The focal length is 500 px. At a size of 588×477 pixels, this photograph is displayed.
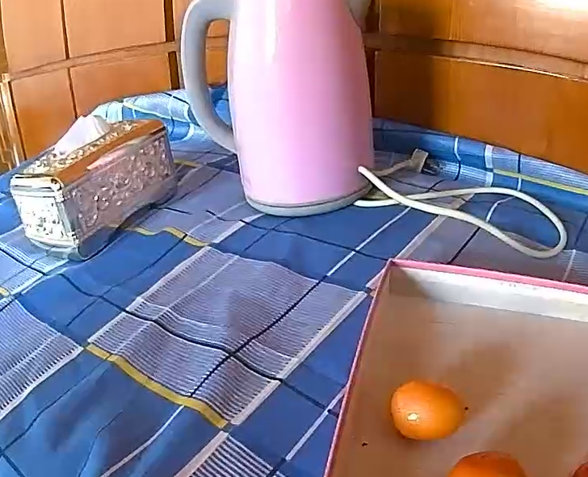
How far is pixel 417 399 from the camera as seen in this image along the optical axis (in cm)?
23.2

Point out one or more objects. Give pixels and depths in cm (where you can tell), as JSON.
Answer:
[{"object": "pink-rimmed tray", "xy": [506, 285], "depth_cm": 32.8}, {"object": "silver tissue box", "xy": [94, 189], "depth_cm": 48.9}, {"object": "pink kettle", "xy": [292, 92], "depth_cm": 45.0}, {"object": "white cord", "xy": [489, 198]}]

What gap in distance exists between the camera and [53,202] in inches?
18.31

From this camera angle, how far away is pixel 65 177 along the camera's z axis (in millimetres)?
462

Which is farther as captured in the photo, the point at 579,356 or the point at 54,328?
the point at 54,328

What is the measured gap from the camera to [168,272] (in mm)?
437

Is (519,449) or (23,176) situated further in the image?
(23,176)

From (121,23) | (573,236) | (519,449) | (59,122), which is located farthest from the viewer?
(59,122)

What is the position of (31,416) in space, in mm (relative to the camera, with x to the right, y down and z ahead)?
(-191, 108, 297)

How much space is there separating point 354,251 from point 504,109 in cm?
26.8

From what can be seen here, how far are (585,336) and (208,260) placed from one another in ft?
1.047

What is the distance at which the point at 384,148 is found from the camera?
24.44 inches

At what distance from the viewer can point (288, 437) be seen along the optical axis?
0.262m

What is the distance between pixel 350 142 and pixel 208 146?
0.317m

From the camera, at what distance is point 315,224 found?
47.6cm

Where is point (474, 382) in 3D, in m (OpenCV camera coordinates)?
(0.108, 0.086, 0.276)

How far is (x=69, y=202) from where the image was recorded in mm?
466

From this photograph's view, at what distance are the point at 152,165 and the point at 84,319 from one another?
0.219 m
